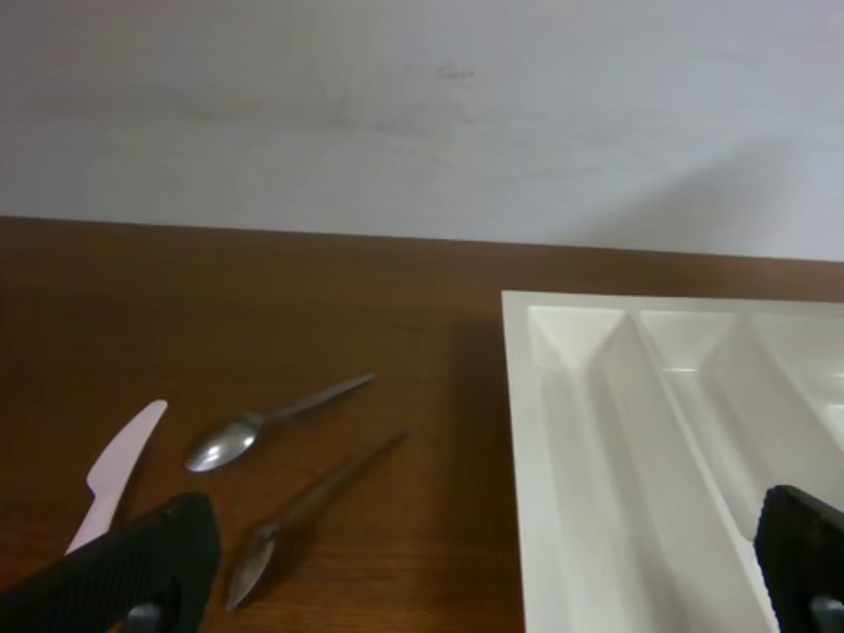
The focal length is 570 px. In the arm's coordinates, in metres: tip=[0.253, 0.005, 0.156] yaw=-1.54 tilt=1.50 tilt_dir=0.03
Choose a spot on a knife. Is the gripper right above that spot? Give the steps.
Knife: pixel (109, 473)
Going straight down, the gripper lands: below the picture
Error right in the picture ≈ -0.203 m
Error up in the picture ≈ 0.162 m
Picture right, in the arm's axes = (cos(yaw), sin(yaw)) = (cos(-1.54), sin(-1.54)) = (0.031, -1.000)
Picture up, in the arm's axes = (-sin(yaw), cos(yaw)) = (1.000, 0.031)
Move = error right × picture right + error up × picture up = -0.203 × (0.031, -1.000) + 0.162 × (1.000, 0.031) = (0.156, 0.208) m
Target = tip + move = (0.253, 0.005) + (0.156, 0.208) = (0.409, 0.213) m
Length of the move = √(0.156² + 0.208²) = 0.260 m
Lined up (within 0.02 m)? 0.260 ≥ 0.02, so no
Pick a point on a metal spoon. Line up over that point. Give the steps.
Metal spoon: pixel (218, 447)
Going straight down, the gripper lands: below the picture
Error right in the picture ≈ -0.147 m
Error up in the picture ≈ 0.177 m
Picture right, in the arm's axes = (cos(yaw), sin(yaw)) = (cos(-1.54), sin(-1.54)) = (0.031, -1.000)
Picture up, in the arm's axes = (-sin(yaw), cos(yaw)) = (1.000, 0.031)
Move = error right × picture right + error up × picture up = -0.147 × (0.031, -1.000) + 0.177 × (1.000, 0.031) = (0.172, 0.152) m
Target = tip + move = (0.253, 0.005) + (0.172, 0.152) = (0.425, 0.157) m
Length of the move = √(0.172² + 0.152²) = 0.230 m
Lined up already (within 0.02 m)? 0.230 ≥ 0.02, so no
